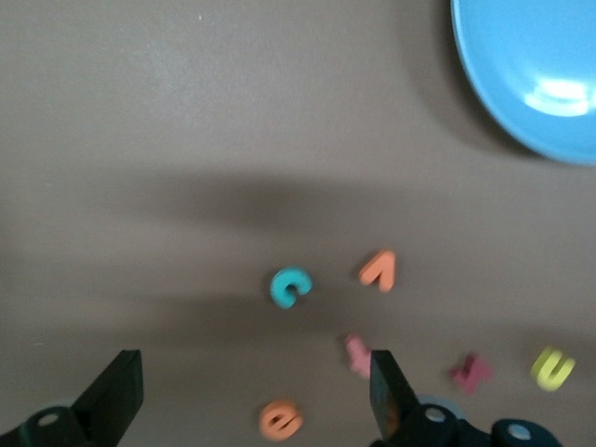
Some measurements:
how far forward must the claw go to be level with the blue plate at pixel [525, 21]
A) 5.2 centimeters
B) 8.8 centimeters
B) 8.8 centimeters
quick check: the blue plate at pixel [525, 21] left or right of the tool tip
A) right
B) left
A) right
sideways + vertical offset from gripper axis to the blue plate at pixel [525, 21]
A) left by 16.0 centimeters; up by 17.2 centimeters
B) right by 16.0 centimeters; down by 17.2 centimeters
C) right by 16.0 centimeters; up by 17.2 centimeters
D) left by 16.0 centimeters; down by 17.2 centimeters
C) right by 16.0 centimeters; up by 17.2 centimeters
